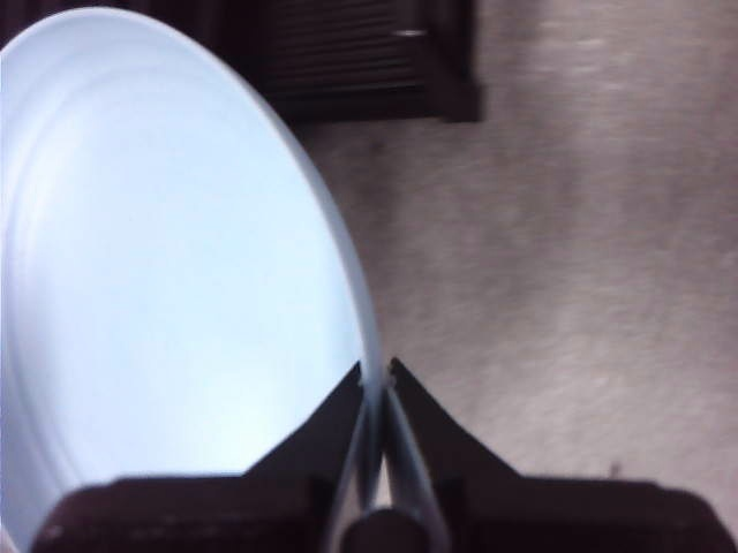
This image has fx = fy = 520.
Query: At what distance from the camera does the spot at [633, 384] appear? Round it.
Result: roughly 8 in
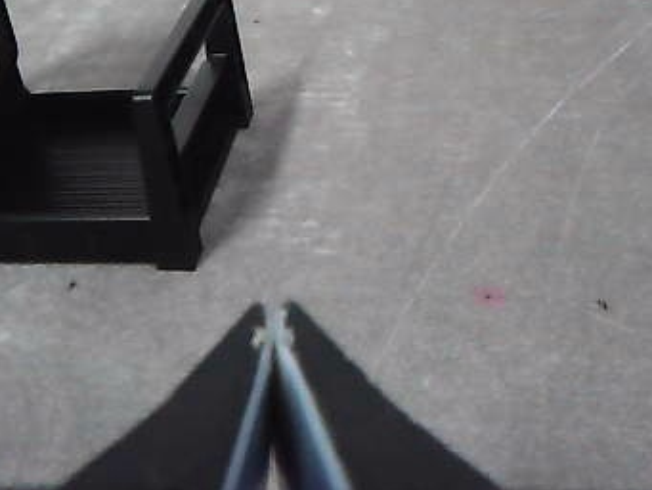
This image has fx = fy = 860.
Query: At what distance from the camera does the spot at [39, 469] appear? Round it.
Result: roughly 11 in
